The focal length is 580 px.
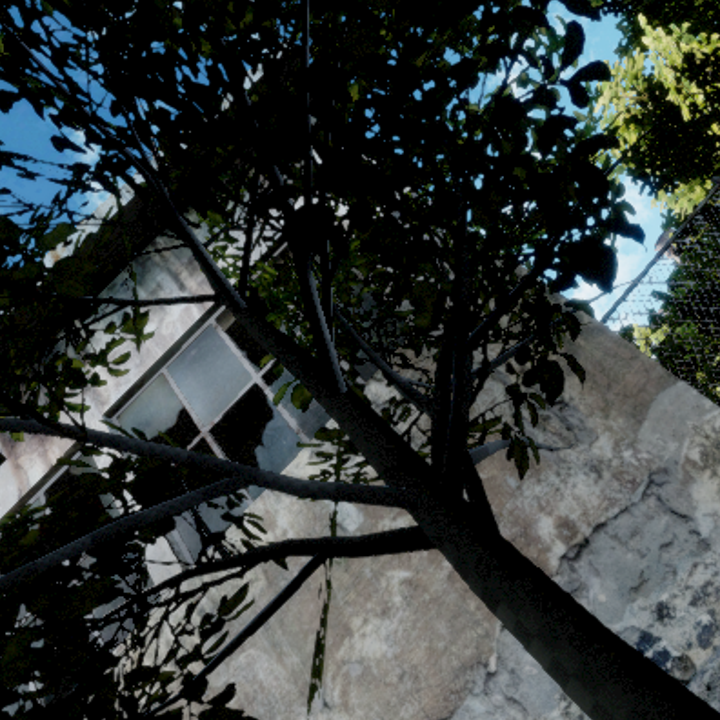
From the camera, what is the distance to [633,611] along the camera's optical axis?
4.92 meters

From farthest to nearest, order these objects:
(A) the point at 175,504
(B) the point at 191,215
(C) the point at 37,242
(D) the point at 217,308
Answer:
(B) the point at 191,215
(D) the point at 217,308
(C) the point at 37,242
(A) the point at 175,504

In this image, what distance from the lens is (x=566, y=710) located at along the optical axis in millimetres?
4958

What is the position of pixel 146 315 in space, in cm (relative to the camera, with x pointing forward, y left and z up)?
(536, 183, 43)

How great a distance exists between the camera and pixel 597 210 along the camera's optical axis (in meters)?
3.78

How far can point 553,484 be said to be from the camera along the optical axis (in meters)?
5.51

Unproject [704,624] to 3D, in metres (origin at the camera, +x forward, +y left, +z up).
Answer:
(4.66, -2.79, -2.10)

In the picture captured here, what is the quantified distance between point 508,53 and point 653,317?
1209 inches

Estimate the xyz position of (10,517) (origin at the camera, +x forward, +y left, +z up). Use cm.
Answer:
(500, 261, -114)

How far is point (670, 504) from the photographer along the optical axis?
501cm

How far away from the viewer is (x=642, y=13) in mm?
8018

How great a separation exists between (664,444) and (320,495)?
388cm

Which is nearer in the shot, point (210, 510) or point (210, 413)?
point (210, 413)

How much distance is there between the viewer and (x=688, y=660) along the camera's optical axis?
4.65m

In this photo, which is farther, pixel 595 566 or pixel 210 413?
pixel 210 413

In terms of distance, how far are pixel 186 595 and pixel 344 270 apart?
9.60ft

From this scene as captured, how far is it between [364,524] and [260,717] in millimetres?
1930

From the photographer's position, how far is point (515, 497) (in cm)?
564

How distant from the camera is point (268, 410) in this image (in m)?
14.1

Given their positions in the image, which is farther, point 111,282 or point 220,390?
point 220,390

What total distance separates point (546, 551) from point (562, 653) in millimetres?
3411

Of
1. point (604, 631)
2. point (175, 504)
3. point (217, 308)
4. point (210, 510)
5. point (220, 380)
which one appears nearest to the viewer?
point (604, 631)

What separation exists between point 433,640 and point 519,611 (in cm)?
364
